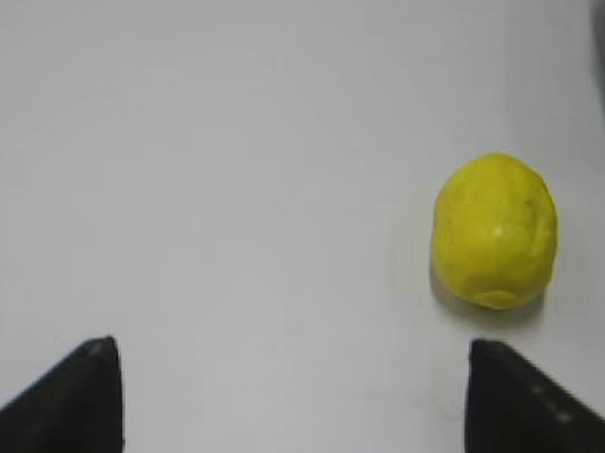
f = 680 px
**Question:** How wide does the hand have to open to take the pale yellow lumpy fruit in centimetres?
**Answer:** It measures about 6.2cm.

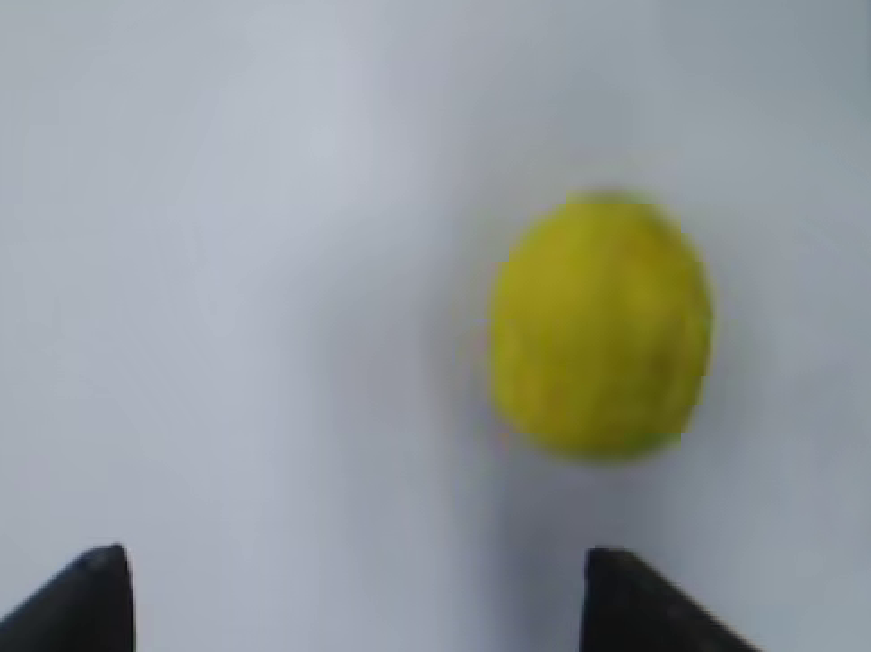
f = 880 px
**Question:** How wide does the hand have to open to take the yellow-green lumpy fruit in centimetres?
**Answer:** It measures about 6.2cm.

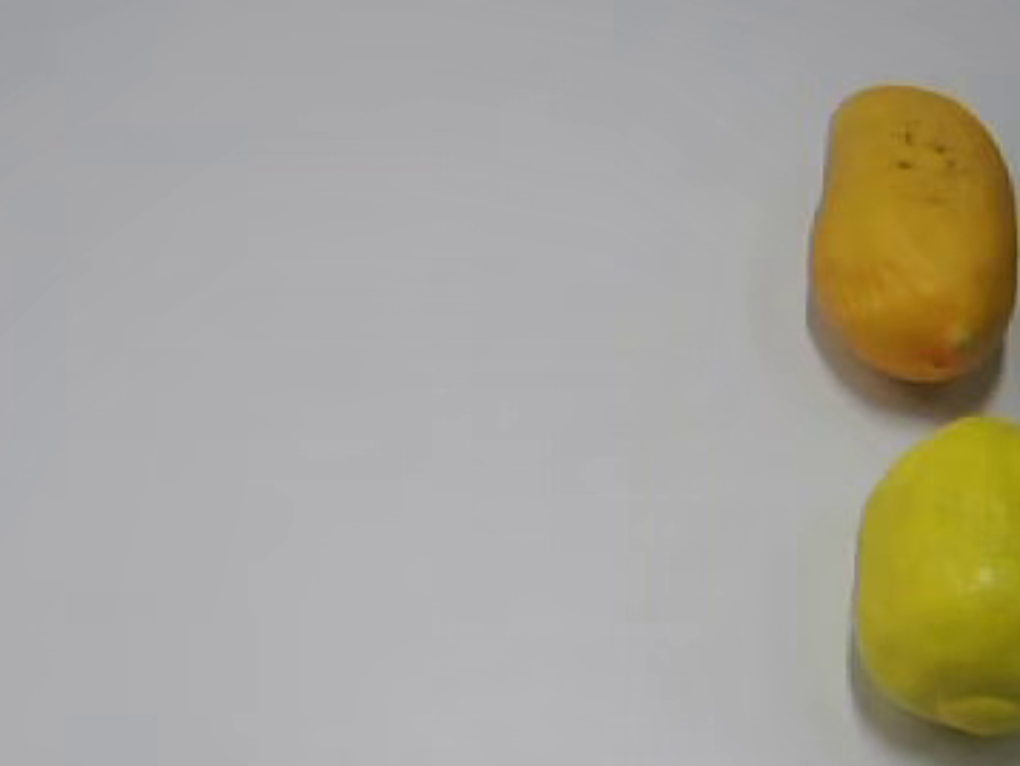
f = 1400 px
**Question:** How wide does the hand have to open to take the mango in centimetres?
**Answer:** It measures about 6.6cm.

